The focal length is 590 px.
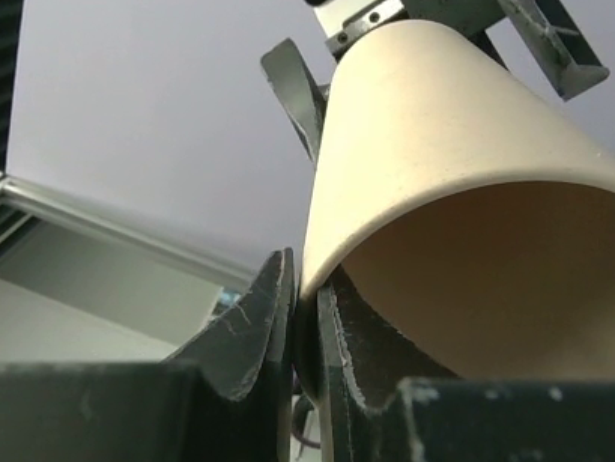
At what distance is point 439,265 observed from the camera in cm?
18.4

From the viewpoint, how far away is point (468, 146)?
0.358ft

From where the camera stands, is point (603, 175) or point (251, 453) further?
point (603, 175)

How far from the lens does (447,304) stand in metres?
0.17

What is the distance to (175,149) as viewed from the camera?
811mm

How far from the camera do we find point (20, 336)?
2719 millimetres

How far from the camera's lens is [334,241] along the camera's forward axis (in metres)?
0.11

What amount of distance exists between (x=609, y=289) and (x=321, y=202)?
0.07m

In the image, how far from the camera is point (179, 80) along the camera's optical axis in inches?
29.85

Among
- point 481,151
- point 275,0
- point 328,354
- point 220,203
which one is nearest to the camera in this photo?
point 328,354

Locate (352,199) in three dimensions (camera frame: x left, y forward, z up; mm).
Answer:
(-9, 117, 6)

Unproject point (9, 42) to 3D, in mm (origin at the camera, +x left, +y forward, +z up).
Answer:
(1436, 2788, 905)

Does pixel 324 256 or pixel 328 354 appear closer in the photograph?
pixel 328 354

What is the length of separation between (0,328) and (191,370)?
3056 millimetres

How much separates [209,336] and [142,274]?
135.80 inches

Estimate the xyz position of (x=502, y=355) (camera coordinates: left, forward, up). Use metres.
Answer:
(-0.051, 0.155, -0.032)

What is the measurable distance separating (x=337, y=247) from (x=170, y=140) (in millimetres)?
731

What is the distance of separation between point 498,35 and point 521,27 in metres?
0.48

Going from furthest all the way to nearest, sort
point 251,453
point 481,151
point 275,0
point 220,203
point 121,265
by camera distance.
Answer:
point 121,265 → point 220,203 → point 275,0 → point 481,151 → point 251,453

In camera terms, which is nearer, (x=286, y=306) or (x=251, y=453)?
(x=251, y=453)

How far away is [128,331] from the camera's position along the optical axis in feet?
9.66

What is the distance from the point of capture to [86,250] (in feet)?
11.39

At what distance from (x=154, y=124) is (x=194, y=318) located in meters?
2.52
